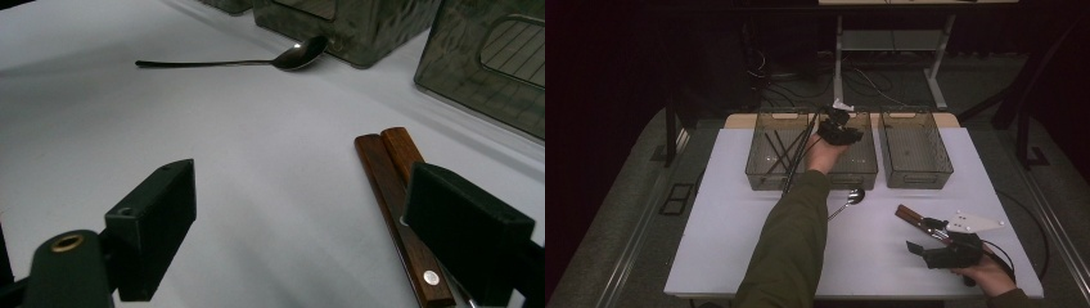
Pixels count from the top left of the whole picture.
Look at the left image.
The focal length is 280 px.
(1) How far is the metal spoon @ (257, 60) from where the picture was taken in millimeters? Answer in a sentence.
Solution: Looking through the camera, the metal spoon @ (257, 60) is about 252 mm away.
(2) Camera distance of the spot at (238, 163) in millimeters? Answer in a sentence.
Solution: The spot at (238, 163) appears at a camera distance of 176 mm.
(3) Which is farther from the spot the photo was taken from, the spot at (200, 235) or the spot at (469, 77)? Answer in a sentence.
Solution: Between the spot at (200, 235) and the spot at (469, 77), the object deeper in the scene is the spot at (469, 77).
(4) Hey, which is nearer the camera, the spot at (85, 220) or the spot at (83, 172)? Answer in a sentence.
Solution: For the spot at (85, 220) versus the spot at (83, 172), closer to the camera is the spot at (85, 220).
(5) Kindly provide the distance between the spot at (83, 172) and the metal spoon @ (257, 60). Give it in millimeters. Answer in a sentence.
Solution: The straight-line distance between the spot at (83, 172) and the metal spoon @ (257, 60) is 163 mm.
